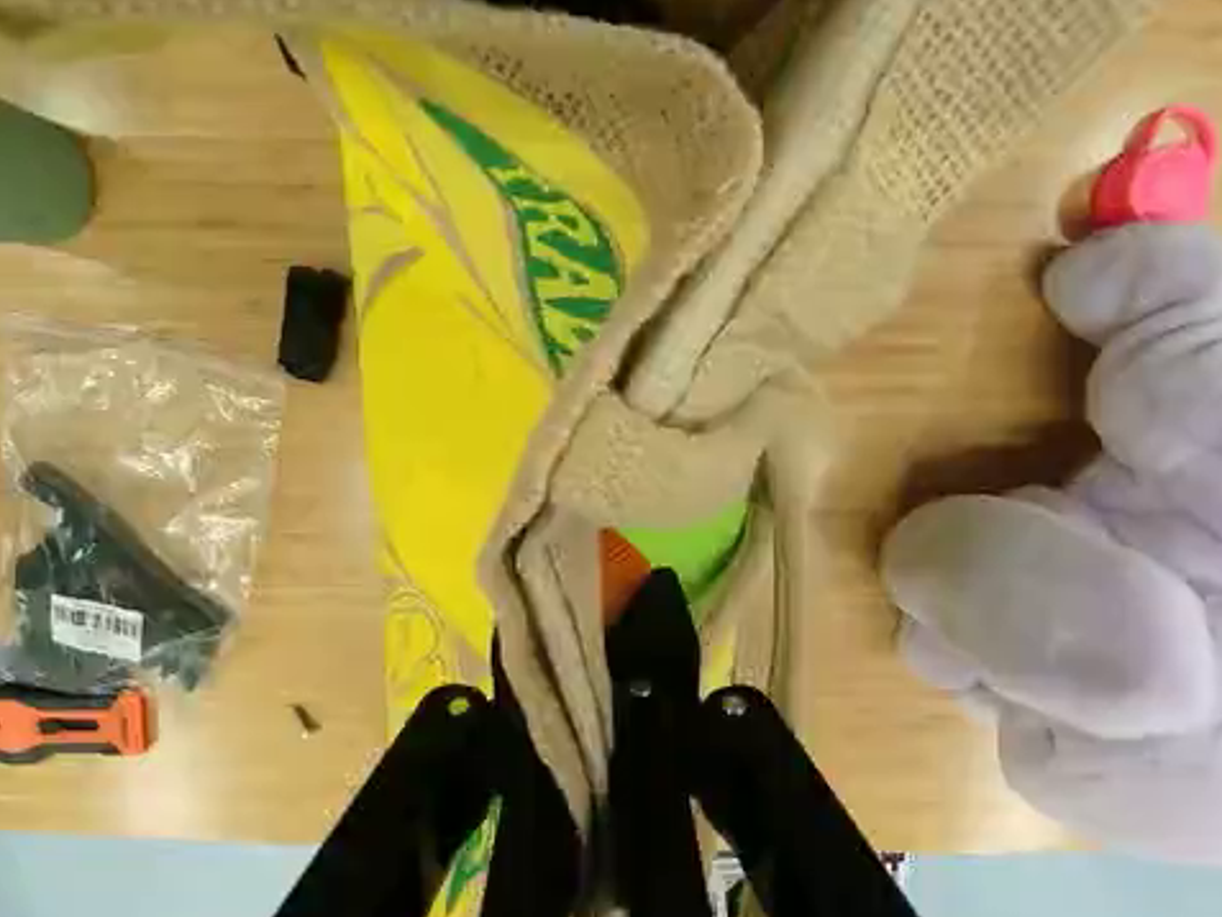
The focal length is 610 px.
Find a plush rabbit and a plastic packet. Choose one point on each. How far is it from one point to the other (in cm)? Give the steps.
Plush rabbit: pixel (1128, 610), depth ≈ 23.6 cm
Plastic packet: pixel (139, 439), depth ≈ 36.3 cm
Offset in the image plane ≈ 48.5 cm
Depth offset = 36.3 - 23.6 = 12.7 cm
Straight-line distance = √(offset in the image plane² + depth offset²) = √(48.5² + 12.7²) = 50.1 cm
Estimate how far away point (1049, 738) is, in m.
0.269
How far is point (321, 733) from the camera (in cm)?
40.6
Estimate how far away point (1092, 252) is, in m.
0.319
